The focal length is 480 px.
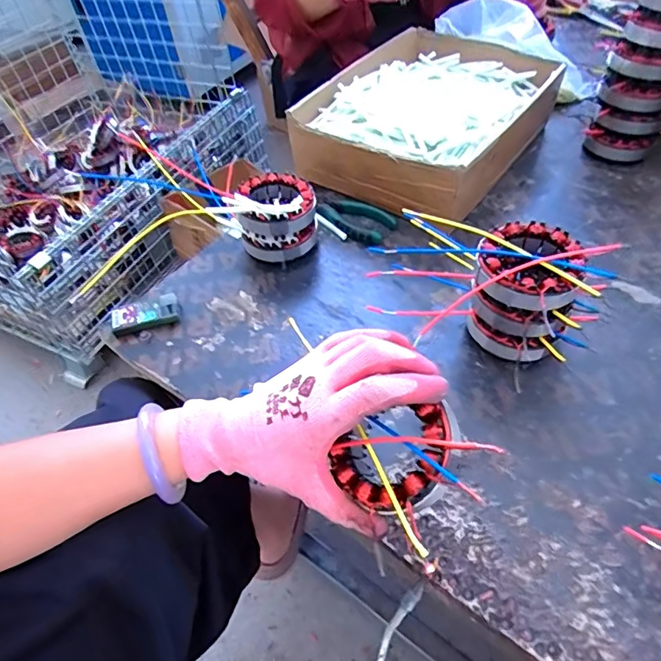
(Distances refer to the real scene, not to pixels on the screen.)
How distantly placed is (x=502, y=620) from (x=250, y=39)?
47.94 inches

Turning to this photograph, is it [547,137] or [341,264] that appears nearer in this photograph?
[341,264]

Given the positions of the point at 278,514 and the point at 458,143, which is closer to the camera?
the point at 458,143

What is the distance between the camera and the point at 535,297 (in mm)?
374

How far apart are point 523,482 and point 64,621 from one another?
34.0 centimetres

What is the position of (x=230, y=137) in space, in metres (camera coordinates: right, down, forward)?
(-0.272, -0.523, 1.292)

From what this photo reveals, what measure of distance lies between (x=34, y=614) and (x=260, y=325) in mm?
287

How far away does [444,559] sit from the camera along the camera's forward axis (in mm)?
340

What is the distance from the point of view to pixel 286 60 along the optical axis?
40.74 inches

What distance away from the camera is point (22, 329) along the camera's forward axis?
114.9 centimetres

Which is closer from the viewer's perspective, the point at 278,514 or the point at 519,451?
the point at 519,451

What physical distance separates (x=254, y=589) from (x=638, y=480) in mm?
699

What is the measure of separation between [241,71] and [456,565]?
2.188m

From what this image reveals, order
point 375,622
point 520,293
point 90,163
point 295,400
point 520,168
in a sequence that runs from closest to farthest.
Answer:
point 295,400
point 520,293
point 520,168
point 375,622
point 90,163

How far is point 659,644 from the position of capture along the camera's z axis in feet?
0.985

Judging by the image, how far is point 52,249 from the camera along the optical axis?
932mm

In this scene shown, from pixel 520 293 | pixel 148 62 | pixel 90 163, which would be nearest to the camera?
pixel 520 293

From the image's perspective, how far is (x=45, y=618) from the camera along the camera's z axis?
31.5cm

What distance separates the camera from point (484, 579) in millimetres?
330

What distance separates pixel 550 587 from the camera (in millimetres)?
324

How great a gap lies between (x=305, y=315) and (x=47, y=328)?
0.793 metres

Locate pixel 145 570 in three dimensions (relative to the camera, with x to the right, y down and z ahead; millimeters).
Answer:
(-135, 175, 349)

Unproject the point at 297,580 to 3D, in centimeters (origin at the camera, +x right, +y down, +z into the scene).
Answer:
(-5.9, 45.0, 85.9)
